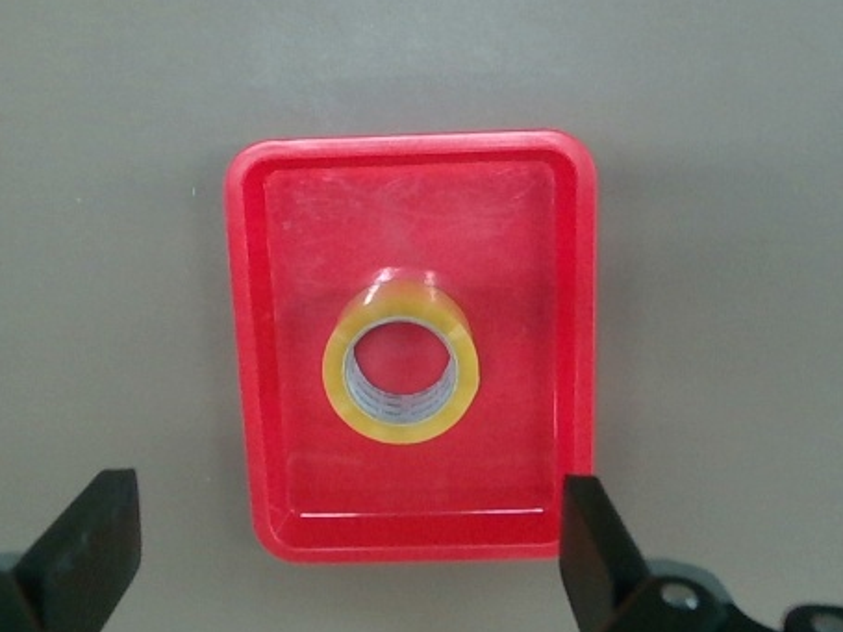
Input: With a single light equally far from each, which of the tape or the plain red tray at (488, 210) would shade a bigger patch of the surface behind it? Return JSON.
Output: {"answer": "the plain red tray"}
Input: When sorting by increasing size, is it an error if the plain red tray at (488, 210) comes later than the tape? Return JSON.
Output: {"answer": "no"}
